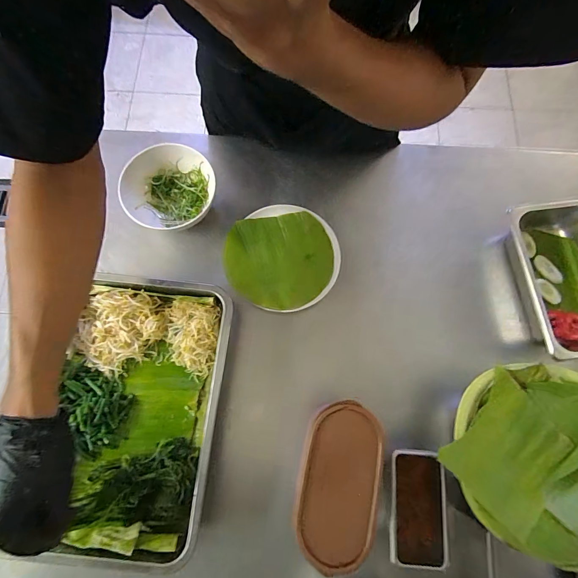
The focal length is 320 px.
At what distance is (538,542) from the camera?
1.305 ft

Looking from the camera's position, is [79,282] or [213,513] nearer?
[79,282]

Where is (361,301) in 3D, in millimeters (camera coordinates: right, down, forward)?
(136, 24, 602)

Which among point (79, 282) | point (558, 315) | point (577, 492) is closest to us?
point (79, 282)

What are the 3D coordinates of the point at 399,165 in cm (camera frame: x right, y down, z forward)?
(21.8, -24.5, 64.0)

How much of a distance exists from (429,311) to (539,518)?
31.6 centimetres

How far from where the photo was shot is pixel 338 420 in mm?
413

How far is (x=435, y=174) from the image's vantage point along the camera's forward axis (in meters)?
0.638

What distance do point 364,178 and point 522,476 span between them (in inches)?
21.10

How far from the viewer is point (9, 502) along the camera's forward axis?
287 millimetres

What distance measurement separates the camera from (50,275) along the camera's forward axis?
12.97 inches

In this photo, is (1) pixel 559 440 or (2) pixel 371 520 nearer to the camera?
(2) pixel 371 520

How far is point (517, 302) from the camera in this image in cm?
58.1

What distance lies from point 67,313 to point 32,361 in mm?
56

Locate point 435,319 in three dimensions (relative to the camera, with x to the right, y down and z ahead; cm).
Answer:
(26.8, 5.6, 59.2)

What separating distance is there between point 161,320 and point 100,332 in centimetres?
9.6

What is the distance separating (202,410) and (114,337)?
0.611 feet

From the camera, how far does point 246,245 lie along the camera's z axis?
0.566m

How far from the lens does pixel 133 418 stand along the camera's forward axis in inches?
20.13

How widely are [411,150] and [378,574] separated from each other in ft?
2.416

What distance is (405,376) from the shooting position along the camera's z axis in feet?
1.865

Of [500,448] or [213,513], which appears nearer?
[500,448]

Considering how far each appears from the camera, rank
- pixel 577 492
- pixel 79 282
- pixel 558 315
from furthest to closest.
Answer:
pixel 558 315
pixel 577 492
pixel 79 282
